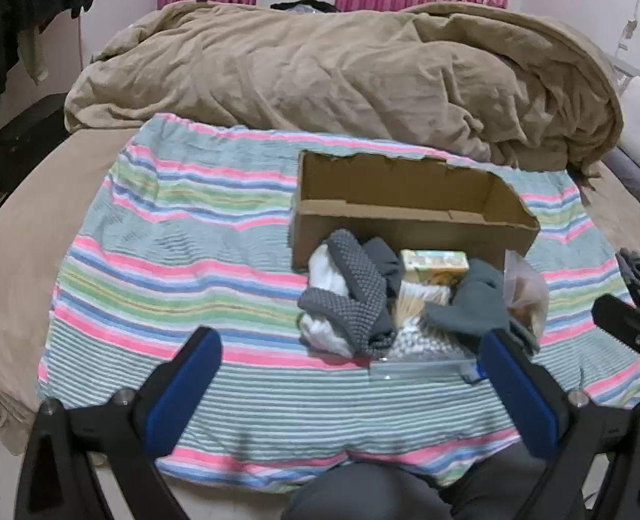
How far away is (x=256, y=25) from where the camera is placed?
56.0cm

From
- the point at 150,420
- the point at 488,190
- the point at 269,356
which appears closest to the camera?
the point at 150,420

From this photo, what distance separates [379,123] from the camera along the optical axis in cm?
47.0

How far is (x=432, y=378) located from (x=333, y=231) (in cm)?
14.8

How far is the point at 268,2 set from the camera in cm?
196.9

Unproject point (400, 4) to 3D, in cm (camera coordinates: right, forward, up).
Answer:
(63.0, 191.5, 216.4)

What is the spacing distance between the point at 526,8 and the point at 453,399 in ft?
10.87

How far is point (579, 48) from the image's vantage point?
11.85 inches

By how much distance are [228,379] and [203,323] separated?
0.185 ft

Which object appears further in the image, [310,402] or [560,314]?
[560,314]

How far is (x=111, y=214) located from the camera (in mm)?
308

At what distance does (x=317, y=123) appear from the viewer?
48.2 cm

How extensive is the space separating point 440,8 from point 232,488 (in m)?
0.83

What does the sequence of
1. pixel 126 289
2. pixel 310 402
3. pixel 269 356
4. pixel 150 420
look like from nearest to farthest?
1. pixel 150 420
2. pixel 310 402
3. pixel 269 356
4. pixel 126 289

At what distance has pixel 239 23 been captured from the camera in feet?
1.82

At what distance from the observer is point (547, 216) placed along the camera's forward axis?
16.97 inches

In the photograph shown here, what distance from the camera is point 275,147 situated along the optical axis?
43.1 cm

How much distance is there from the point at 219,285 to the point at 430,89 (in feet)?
1.42

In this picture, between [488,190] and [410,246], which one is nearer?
[410,246]

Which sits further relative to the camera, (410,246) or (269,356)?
(410,246)

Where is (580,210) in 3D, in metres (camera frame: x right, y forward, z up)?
(0.478, 0.422, 0.085)

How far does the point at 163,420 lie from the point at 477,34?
68.6 centimetres

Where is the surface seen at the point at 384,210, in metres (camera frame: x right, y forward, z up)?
(0.079, 0.373, 0.060)
